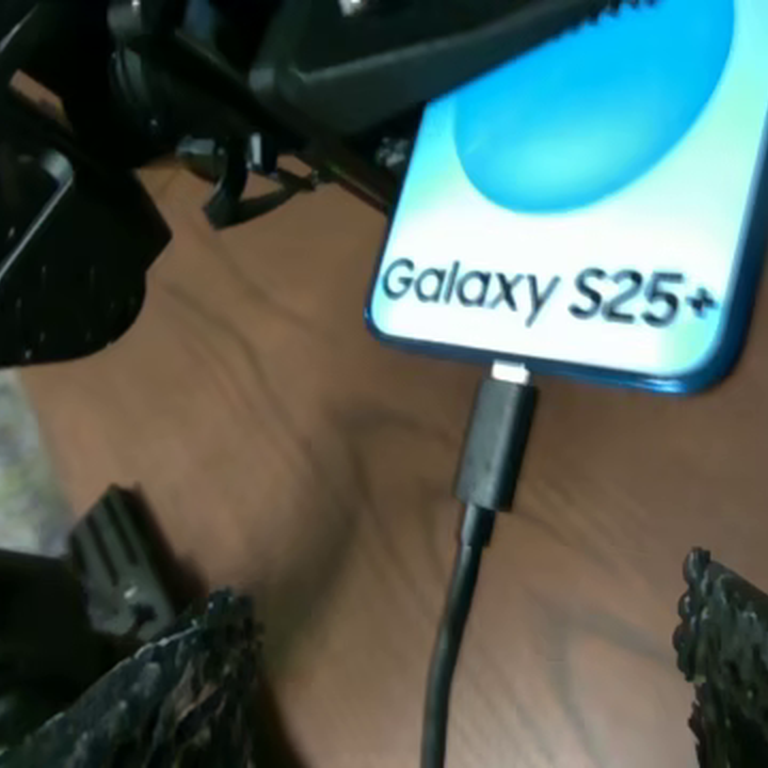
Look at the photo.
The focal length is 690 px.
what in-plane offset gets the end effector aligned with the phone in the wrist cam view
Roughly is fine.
2 cm right and 5 cm up, then it's aligned.

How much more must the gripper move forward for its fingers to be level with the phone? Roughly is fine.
5 cm ahead.

